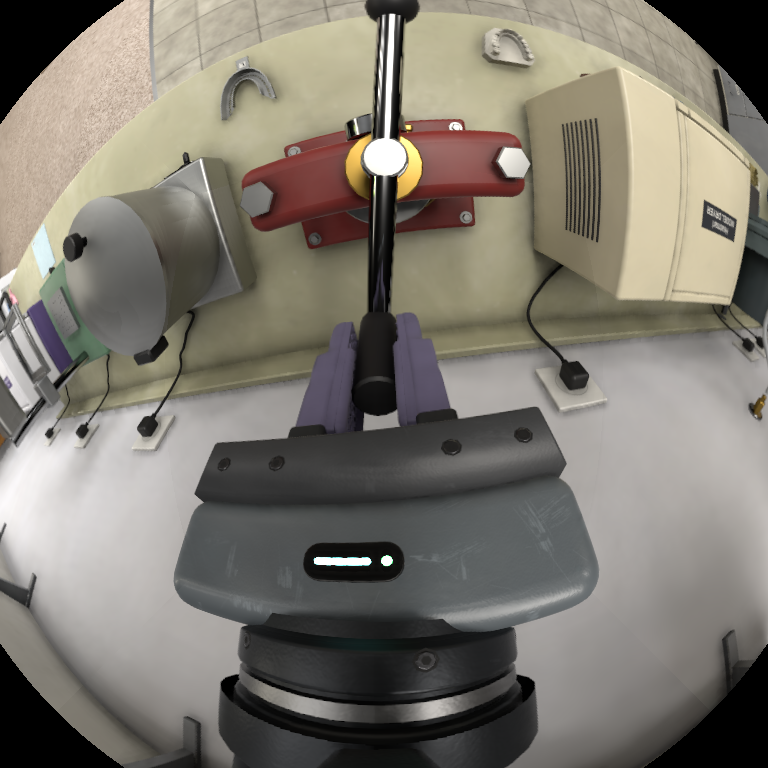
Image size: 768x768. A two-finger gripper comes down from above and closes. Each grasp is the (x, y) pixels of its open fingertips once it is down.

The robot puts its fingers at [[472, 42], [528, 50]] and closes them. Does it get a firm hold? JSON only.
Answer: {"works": true}

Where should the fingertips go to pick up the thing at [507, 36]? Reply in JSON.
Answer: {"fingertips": [[482, 31], [532, 69]]}

